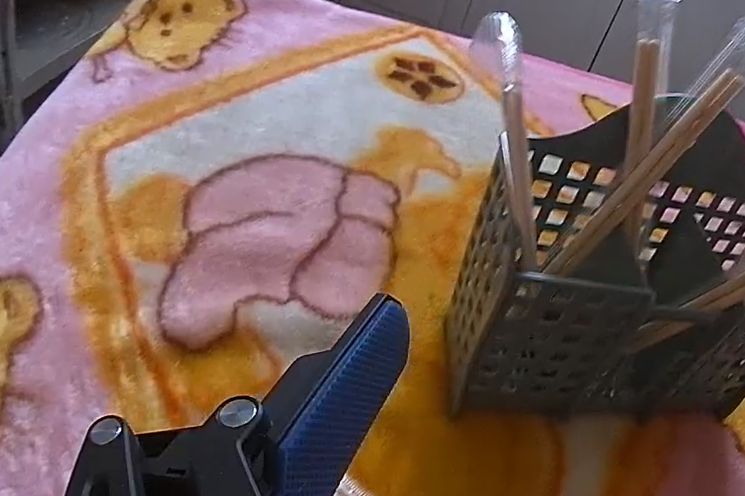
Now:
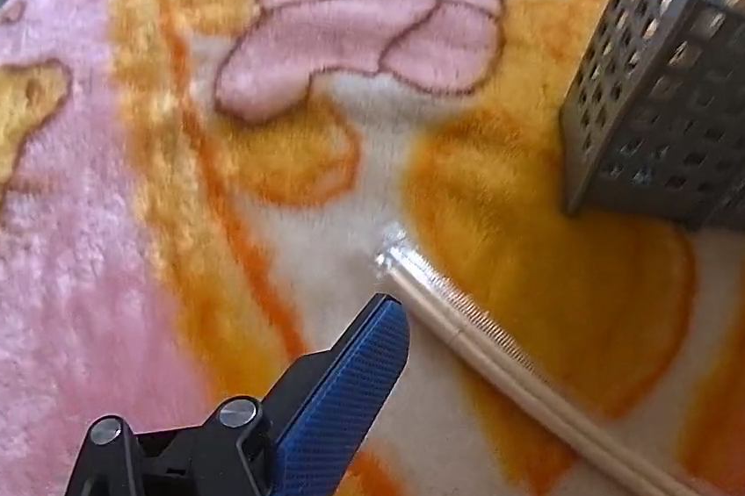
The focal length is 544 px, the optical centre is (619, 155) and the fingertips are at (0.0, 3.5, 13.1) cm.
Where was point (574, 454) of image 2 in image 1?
out of view
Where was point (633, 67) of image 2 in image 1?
[481, 312]
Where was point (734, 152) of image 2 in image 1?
[582, 365]
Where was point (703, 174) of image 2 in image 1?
[559, 382]
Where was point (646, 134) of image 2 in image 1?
[501, 361]
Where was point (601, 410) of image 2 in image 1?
out of view
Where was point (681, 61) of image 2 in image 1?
[515, 315]
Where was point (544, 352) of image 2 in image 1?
out of view
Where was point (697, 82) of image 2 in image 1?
[533, 326]
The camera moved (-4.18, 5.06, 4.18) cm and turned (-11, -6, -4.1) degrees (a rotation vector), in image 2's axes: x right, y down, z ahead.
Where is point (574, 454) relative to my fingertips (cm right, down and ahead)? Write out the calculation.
Same point in image 1: out of view, so can't triangulate
Estimated depth ≈ 14.9 cm
Right of the camera ≈ -1.4 cm
Down from the camera ≈ 9.2 cm
Offset = (right, down, depth) - fingertips = (-1.4, 9.2, 14.9) - (0.0, 3.5, 13.1) = (-1.4, 5.7, 1.8) cm
If I closed now, would that point be between the fingertips? no
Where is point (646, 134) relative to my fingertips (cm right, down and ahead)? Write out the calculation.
Same point in image 1: (501, 361)
Lens distortion: too large to triangulate
Estimated depth ≈ 19.5 cm
Right of the camera = (x - centre x) × depth / focal length = (646 - 619) × 19.5 / 544 = 1.0 cm
Down from the camera = (y - centre y) × depth / focal length = (134 - 155) × 19.5 / 544 = -0.8 cm
Offset = (right, down, depth) - fingertips = (1.0, -0.8, 19.5) - (0.0, 3.5, 13.1) = (1.0, -4.3, 6.4) cm
If I closed now, would that point be between the fingertips? no
